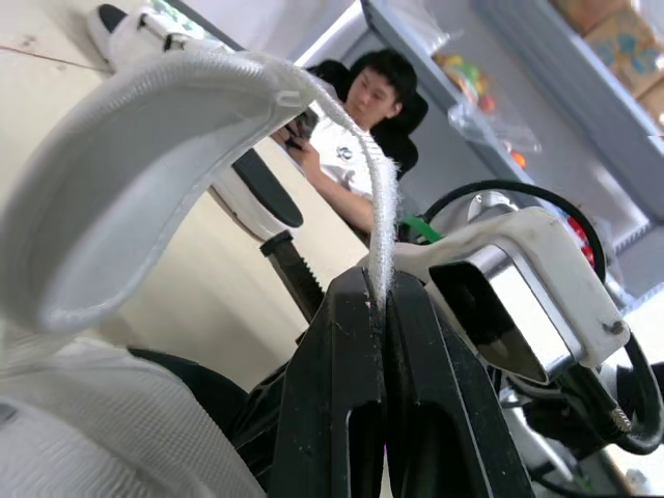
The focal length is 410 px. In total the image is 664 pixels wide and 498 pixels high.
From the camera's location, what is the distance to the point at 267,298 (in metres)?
0.287

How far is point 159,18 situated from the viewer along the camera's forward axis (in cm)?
32.0

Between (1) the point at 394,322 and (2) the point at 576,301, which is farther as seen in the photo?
(2) the point at 576,301

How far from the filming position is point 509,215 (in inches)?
4.31

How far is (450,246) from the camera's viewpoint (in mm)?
128

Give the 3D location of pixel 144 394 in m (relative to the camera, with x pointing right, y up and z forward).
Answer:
(-0.044, -0.034, 0.096)

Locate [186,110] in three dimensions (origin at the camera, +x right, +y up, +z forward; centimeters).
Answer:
(-2.9, 2.7, 8.0)

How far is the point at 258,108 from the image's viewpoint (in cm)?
9.0

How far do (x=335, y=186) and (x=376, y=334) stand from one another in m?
1.068

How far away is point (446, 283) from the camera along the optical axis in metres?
0.124

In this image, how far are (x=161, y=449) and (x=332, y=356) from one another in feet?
0.167

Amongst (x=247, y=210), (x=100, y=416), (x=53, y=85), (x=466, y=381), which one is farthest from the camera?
(x=247, y=210)

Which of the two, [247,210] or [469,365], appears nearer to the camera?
[469,365]

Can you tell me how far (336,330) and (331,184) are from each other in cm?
106.3

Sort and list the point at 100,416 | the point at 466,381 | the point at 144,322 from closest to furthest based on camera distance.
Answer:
the point at 466,381, the point at 100,416, the point at 144,322

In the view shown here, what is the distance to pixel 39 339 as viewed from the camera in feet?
0.286

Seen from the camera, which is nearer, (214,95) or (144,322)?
(214,95)

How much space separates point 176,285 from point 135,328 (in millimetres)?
45

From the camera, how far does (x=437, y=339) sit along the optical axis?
67 millimetres

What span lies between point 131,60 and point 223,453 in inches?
12.87

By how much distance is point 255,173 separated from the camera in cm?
35.7

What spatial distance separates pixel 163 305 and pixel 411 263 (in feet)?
0.409

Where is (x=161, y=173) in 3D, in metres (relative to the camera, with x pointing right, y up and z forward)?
(-0.037, 0.016, 0.088)
